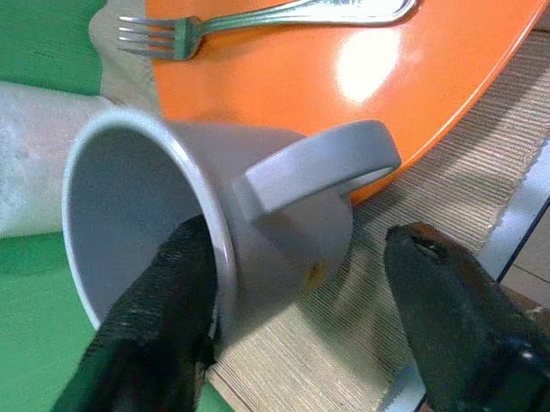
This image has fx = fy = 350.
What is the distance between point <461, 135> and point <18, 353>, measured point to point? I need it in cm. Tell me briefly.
Best guess: 25.1 cm.

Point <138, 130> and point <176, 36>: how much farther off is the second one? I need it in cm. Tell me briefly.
Estimated 11.1 cm.

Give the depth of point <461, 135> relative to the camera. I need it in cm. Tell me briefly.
12.4 cm.

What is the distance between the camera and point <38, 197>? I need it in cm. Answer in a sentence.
It's about 22.3 cm away.

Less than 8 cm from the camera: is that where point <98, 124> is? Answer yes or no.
No.

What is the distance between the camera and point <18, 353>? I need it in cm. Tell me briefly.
Roughly 20.2 cm.

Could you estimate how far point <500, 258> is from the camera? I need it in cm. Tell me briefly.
Approximately 12.2 cm.

